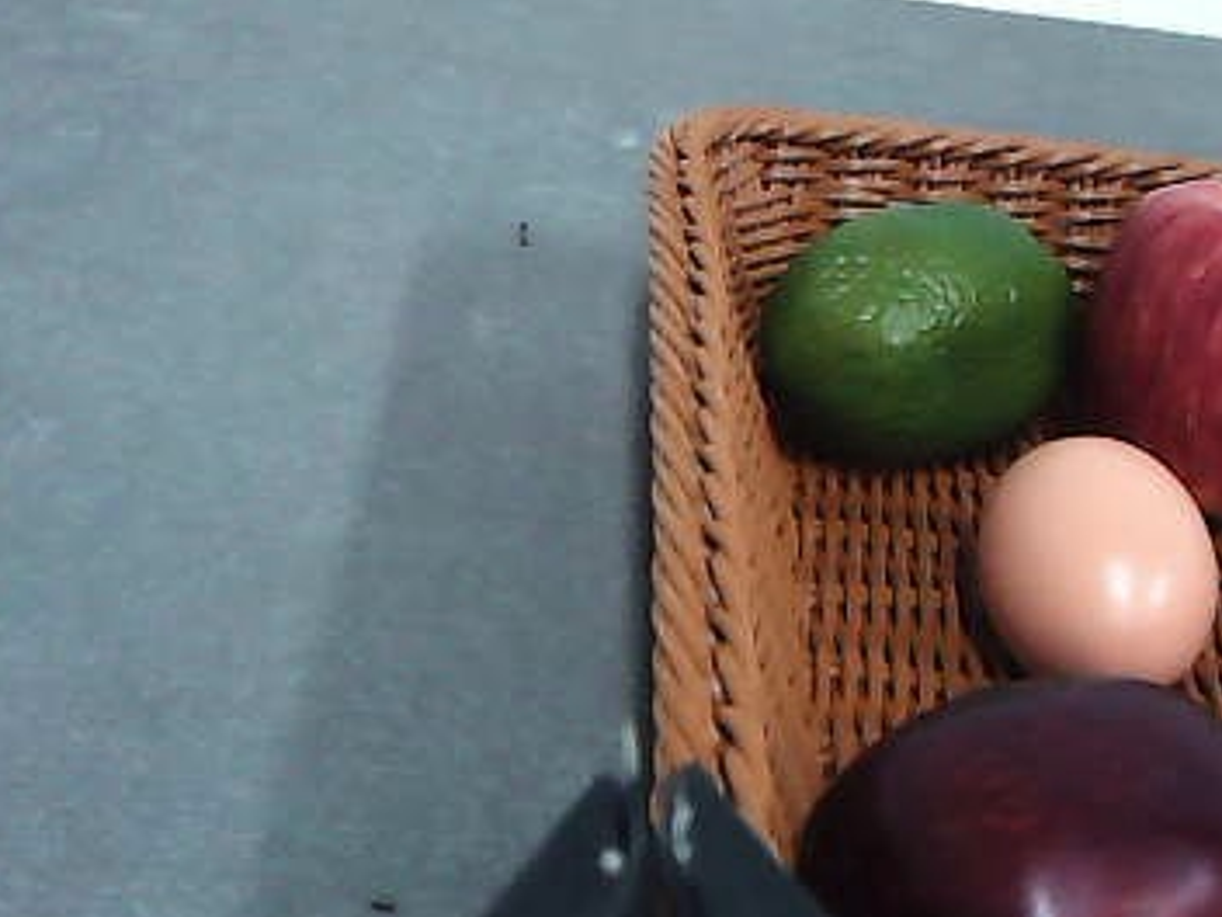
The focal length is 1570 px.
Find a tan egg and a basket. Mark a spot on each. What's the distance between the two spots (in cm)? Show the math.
Tan egg: pixel (1098, 557), depth ~ 28.8 cm
Basket: pixel (734, 616), depth ~ 22.8 cm
Offset across the image ~ 6.9 cm
Depth offset = 28.8 - 22.8 = 6.0 cm
Distance = sqrt(offset across the image**2 + depth offset**2) = sqrt(6.9**2 + 6.0**2) = 9.1 cm
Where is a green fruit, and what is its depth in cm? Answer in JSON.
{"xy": [918, 328], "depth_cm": 33.5}
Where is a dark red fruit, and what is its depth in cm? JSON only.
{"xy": [1074, 897], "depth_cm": 19.2}
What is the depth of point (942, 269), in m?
0.34
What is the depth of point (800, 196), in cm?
40.4
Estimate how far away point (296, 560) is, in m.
0.33
